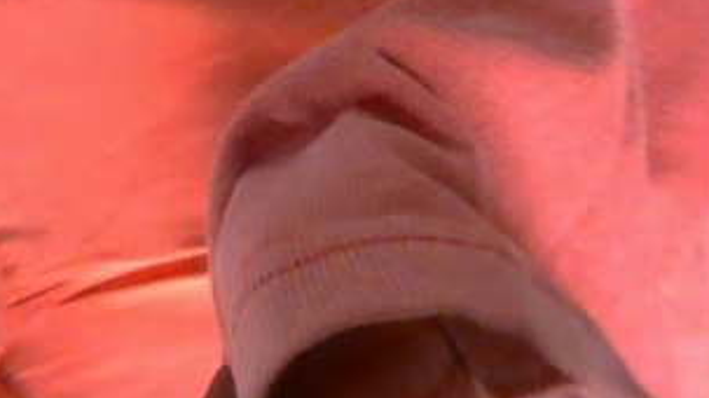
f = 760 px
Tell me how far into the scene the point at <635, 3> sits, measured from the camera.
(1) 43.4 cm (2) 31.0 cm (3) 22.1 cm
(3) 22.1 cm
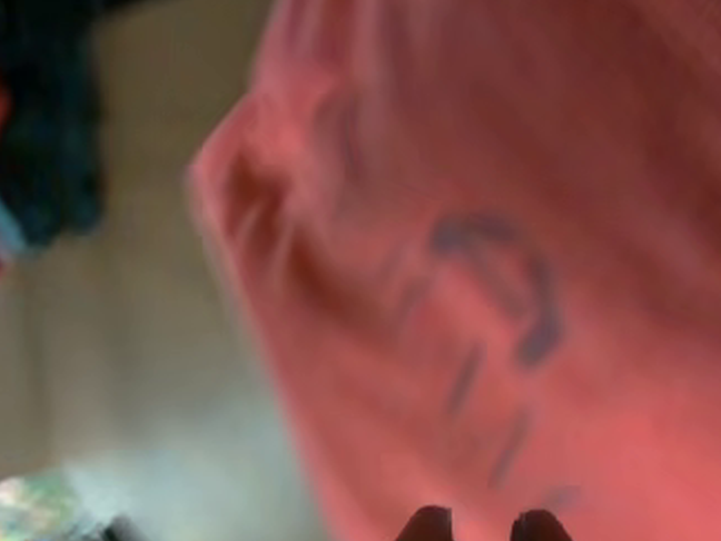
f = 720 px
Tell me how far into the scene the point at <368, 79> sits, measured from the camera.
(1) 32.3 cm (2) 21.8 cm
(2) 21.8 cm
